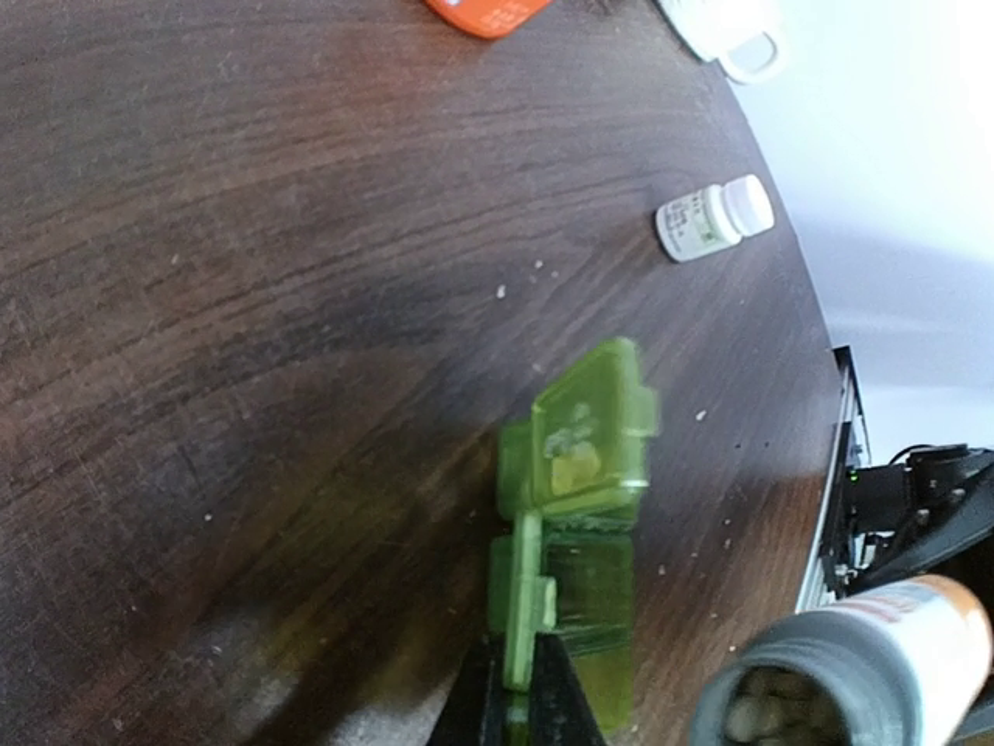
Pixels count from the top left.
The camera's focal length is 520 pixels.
Suppose the labelled bottle at pixel 709,221 stays put and the gripper edges left from the camera's view. Does the gap between them shrink?
=> no
Which is safer from a crop that removes the top part of the photo, the labelled bottle at pixel 709,221 or the orange bottle at pixel 491,19?
=> the labelled bottle
If a tape measure were stretched from the labelled bottle at pixel 709,221 to the orange bottle at pixel 491,19, which way would it unroll in the image, left or right?
=> left
